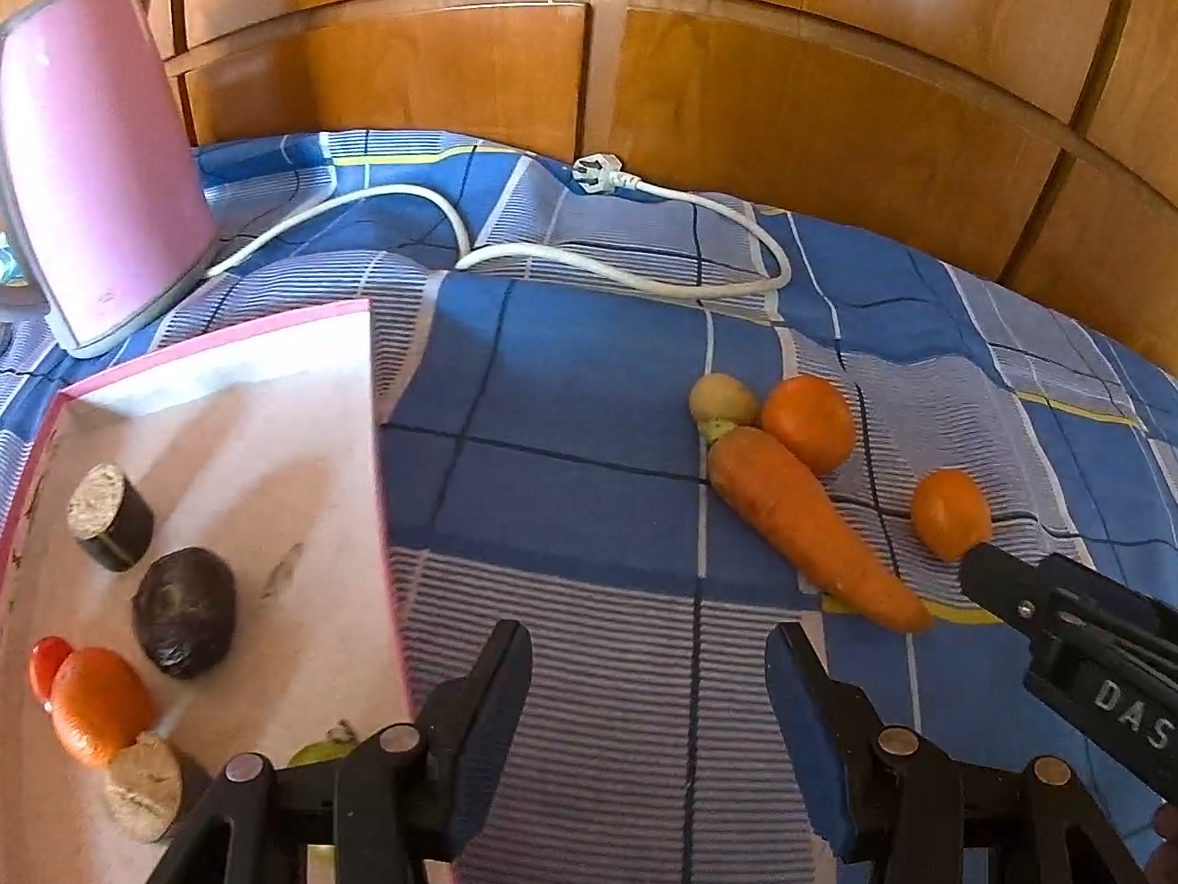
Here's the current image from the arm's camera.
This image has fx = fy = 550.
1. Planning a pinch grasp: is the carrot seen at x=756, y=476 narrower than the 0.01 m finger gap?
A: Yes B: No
B
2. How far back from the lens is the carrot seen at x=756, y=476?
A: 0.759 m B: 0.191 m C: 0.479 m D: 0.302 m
B
